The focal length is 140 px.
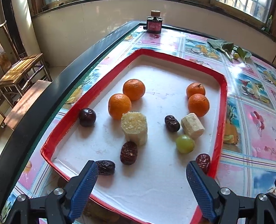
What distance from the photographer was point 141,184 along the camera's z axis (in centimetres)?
14.5

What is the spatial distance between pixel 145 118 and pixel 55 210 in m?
0.128

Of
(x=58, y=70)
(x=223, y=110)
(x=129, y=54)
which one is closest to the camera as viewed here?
(x=223, y=110)

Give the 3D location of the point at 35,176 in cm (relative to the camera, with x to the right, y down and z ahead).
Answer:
(-14.2, 8.3, 14.4)

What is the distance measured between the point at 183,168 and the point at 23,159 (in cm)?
23.0

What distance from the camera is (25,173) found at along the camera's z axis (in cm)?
14.3

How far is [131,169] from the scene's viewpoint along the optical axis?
15.7 cm

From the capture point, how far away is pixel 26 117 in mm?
205

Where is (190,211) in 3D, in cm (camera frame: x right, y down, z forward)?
(5.8, 11.0, 12.2)

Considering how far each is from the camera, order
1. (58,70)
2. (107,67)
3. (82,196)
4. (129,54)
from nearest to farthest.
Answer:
(82,196)
(107,67)
(129,54)
(58,70)

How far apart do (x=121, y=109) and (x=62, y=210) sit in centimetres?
14.1

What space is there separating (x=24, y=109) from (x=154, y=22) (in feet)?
2.351

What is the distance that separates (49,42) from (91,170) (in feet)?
6.035

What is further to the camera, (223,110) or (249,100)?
(249,100)

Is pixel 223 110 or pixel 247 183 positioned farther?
pixel 223 110

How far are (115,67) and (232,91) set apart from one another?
0.245 m

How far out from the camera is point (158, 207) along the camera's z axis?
12.8cm

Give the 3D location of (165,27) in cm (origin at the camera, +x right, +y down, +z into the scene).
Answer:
(10.7, -34.9, 50.8)

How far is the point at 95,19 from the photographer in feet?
3.669

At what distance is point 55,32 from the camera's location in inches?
48.78

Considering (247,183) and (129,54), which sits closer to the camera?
(247,183)

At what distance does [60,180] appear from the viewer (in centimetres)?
14.5

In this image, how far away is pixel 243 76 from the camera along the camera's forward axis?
30.7 centimetres
